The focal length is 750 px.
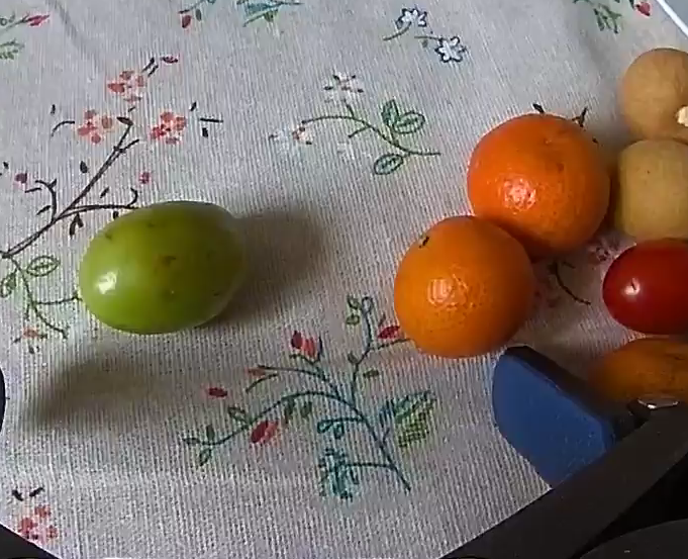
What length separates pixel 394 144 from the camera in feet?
0.61

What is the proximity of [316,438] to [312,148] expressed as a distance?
0.07m

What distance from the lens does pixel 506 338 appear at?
151 millimetres

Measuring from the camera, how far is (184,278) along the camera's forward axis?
147mm

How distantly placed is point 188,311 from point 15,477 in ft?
0.17

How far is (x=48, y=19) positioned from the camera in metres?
0.20

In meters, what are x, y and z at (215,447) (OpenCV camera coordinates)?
(-0.026, 0.035, 0.151)

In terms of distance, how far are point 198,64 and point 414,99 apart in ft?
0.19

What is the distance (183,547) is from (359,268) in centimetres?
7.2

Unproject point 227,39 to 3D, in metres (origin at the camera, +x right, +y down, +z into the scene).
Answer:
(-0.031, -0.066, 0.198)

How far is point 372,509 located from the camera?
0.15 meters

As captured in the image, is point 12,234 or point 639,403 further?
point 12,234

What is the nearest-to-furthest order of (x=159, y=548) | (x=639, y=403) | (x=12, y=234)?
(x=639, y=403)
(x=159, y=548)
(x=12, y=234)

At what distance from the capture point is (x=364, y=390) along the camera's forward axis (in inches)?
6.13

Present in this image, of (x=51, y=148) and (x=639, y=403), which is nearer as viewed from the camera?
(x=639, y=403)

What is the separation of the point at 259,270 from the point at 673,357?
0.09 meters

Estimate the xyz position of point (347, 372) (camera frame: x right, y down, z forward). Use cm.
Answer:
(0.1, 2.0, 15.8)

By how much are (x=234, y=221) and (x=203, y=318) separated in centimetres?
2.2

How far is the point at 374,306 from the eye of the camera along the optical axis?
16.7 centimetres

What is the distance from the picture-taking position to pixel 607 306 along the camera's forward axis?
15.7 centimetres

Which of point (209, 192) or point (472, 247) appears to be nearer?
point (472, 247)

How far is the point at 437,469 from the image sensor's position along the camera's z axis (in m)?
0.15

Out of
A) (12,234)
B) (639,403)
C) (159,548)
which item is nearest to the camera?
(639,403)
